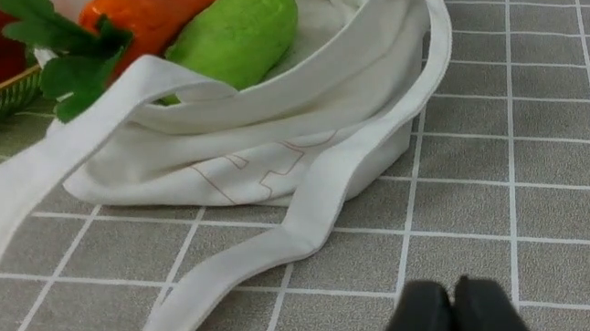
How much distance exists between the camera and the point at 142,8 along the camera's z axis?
0.416 m

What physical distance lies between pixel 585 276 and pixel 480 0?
0.889ft

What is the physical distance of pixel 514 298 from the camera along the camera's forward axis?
334mm

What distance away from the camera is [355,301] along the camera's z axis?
0.344m

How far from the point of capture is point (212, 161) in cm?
39.5

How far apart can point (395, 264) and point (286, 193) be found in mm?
68

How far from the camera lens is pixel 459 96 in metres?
0.462

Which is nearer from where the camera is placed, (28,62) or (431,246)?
(431,246)

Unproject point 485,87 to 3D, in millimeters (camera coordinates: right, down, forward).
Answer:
(109, -44, 465)

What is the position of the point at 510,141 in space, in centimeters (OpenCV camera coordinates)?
(11.3, -1.2, 42.3)

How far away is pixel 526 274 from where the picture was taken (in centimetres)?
34.5

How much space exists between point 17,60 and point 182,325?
201 mm

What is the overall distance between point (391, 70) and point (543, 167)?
0.091 meters

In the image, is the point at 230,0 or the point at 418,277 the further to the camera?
the point at 230,0

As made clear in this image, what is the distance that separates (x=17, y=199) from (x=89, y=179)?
0.303 feet

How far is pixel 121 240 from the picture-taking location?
38.8cm

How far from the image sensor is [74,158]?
309mm

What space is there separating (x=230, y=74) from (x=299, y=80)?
54 mm

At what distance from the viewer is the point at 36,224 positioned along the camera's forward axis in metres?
0.401

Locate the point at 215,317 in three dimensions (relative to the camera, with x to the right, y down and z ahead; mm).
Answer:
(-31, 61, 343)
